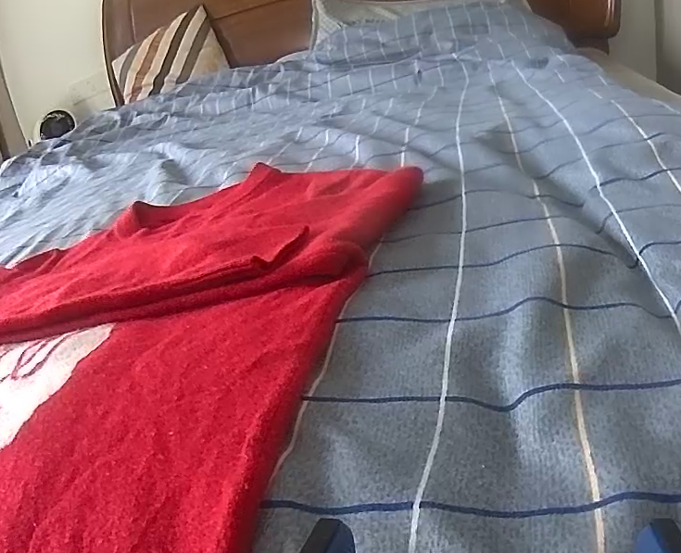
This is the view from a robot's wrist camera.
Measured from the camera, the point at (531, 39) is 1.200 m away.
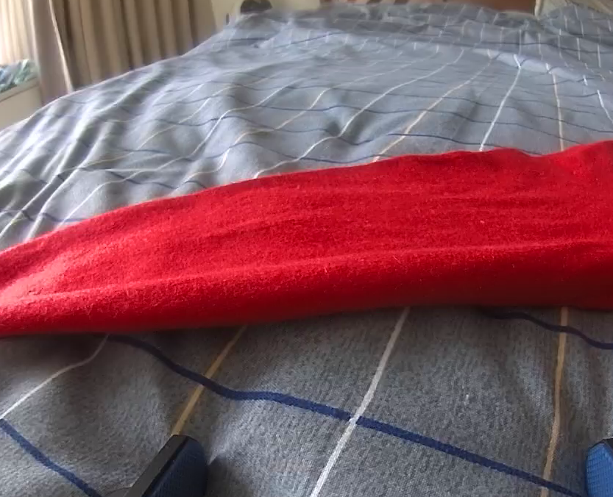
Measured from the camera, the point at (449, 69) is 0.529 m away.
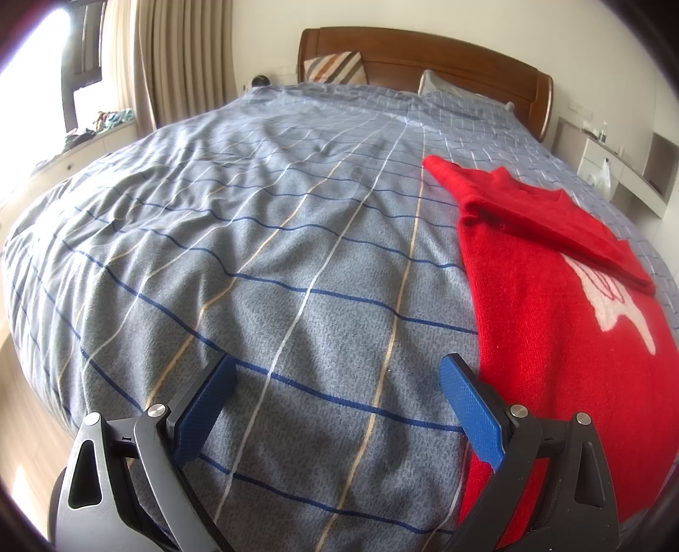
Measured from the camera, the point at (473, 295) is 0.133 m away.
